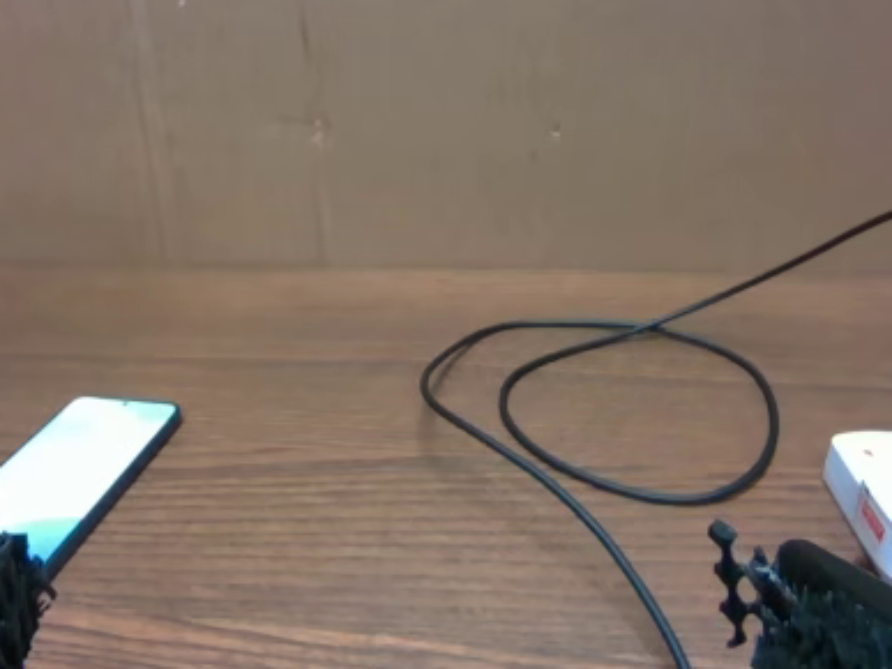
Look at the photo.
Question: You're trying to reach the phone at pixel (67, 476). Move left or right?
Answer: left

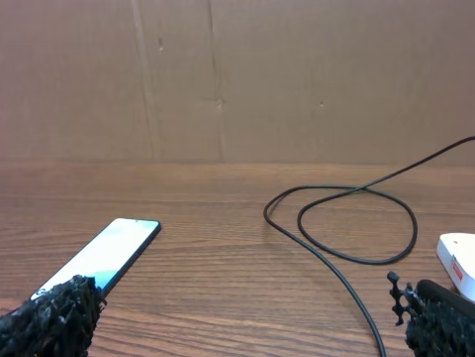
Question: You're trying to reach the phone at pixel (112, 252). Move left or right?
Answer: left

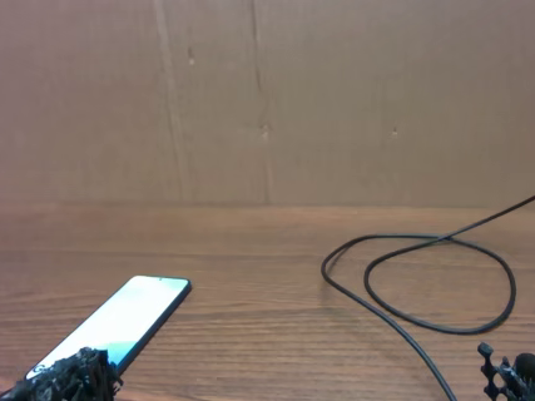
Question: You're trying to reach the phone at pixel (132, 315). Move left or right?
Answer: left

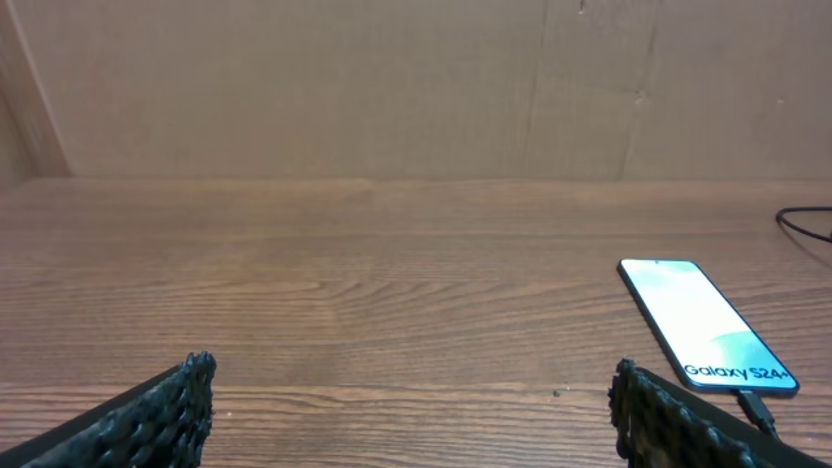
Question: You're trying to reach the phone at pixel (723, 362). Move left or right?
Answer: right

